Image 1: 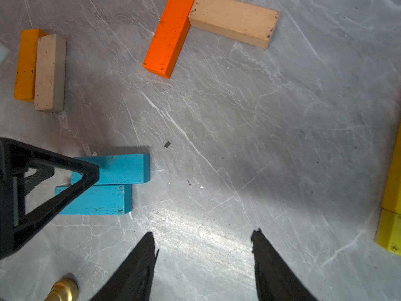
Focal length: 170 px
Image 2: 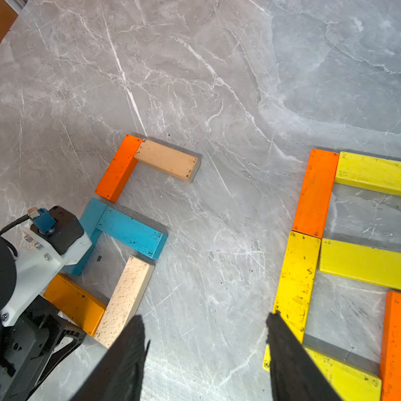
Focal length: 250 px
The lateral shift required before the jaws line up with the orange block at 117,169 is 123 mm to the left.
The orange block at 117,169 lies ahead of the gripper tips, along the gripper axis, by 247 mm.
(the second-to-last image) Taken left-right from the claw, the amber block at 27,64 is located 230 mm to the left.
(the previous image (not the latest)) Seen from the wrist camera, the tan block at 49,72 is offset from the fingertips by 193 mm to the left.
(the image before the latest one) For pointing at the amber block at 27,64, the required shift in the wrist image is up.
